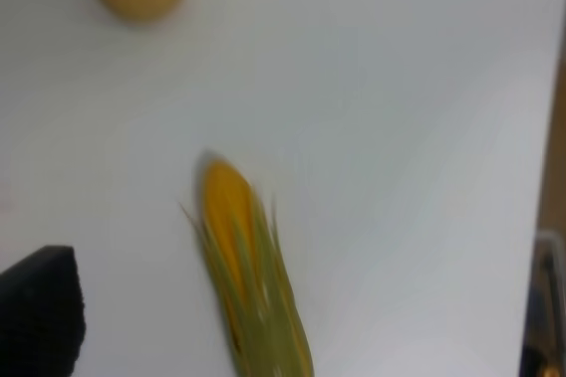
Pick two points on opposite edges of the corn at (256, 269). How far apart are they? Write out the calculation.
Actual size ≈ 4.9 cm
Edge pixels: (212, 281), (283, 262)
Size in the image = √((283 − 212)² + (281 − 262)²) = 73 px
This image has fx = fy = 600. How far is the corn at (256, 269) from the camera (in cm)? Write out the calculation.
Depth = focal length × actual size / size in the image = 600 × 4.9 / 73 = 40.3 cm
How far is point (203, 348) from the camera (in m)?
0.422
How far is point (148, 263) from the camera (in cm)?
42.1
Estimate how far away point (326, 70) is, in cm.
45.2
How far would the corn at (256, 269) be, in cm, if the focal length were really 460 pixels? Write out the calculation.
Depth = focal length × actual size / size in the image = 460 × 4.9 / 73 = 30.9 cm
